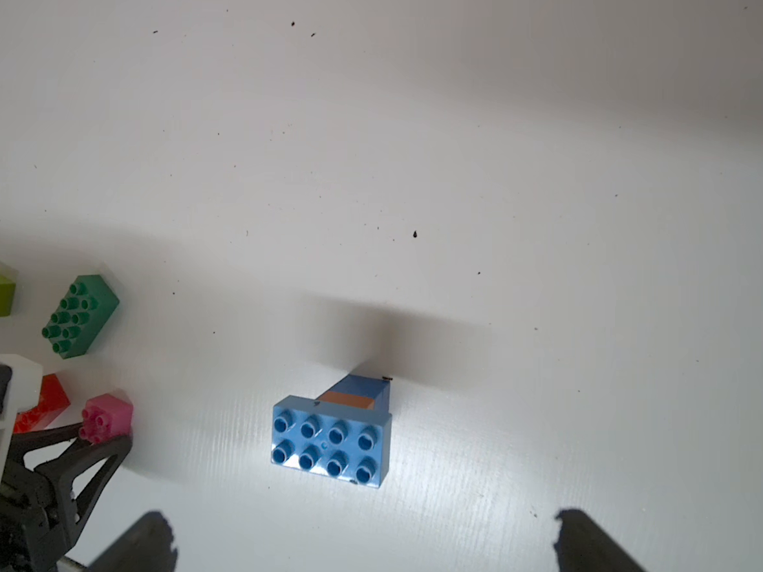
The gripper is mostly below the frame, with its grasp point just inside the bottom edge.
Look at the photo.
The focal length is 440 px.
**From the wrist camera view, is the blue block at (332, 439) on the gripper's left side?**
Yes.

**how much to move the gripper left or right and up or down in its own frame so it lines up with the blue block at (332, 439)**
The gripper should go 12 mm left and 76 mm down.

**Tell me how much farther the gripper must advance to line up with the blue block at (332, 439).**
109 mm more.

